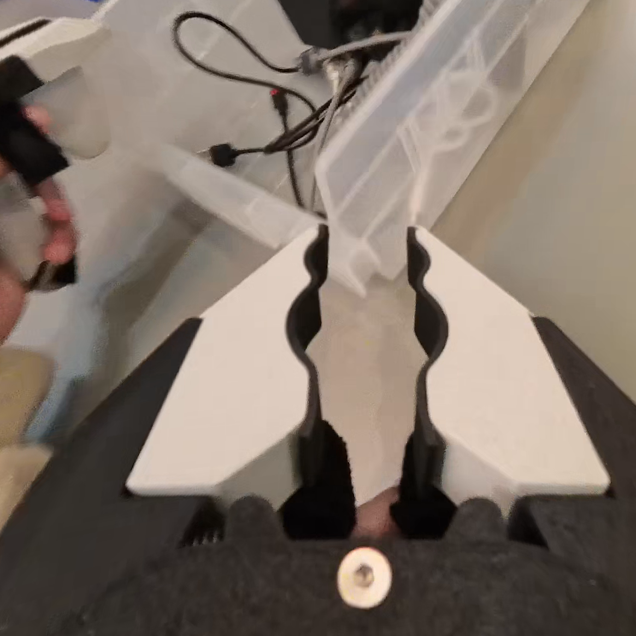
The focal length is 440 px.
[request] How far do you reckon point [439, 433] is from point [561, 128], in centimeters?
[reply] 21.0cm.
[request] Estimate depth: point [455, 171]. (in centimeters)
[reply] 20.5cm.
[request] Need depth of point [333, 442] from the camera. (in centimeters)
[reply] 20.5cm.
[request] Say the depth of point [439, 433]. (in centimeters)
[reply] 7.1cm.
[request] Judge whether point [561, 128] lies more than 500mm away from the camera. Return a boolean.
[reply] False
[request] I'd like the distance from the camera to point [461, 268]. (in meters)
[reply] 0.106m.
